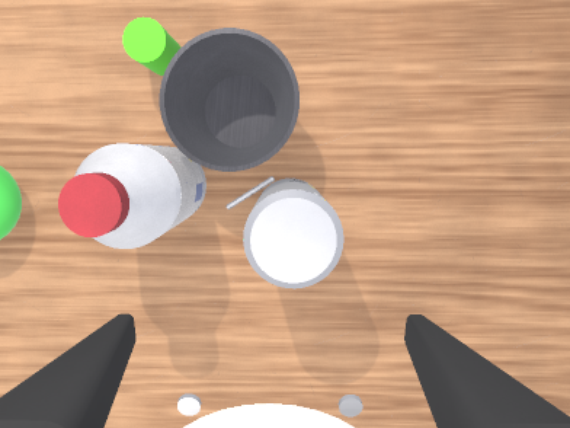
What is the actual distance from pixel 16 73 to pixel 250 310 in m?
0.260

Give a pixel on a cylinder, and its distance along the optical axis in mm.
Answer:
(150, 44), 328 mm

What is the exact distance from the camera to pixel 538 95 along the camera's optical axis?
1.284ft

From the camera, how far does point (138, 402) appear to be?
419 millimetres

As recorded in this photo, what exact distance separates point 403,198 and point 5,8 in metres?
0.338

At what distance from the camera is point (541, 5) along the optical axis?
38.4 cm

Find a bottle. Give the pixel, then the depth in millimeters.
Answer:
(135,194), 256 millimeters

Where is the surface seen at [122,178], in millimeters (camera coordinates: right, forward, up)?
(-81, 254, 18)

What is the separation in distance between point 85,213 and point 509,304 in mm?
327

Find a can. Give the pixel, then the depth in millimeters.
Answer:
(292, 235), 267 millimeters

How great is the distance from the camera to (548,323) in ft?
1.350

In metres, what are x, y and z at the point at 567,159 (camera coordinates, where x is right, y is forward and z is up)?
(0.211, 0.397, 0.041)

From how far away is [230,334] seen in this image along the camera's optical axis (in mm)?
412

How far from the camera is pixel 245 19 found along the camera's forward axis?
0.384 metres

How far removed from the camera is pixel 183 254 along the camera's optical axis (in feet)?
1.327

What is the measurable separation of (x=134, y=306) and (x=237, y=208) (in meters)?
0.116

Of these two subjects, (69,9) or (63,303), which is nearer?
(69,9)

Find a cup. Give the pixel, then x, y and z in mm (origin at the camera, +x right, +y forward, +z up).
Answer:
[229,99], at (-42, 387, 86)

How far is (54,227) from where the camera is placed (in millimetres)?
402
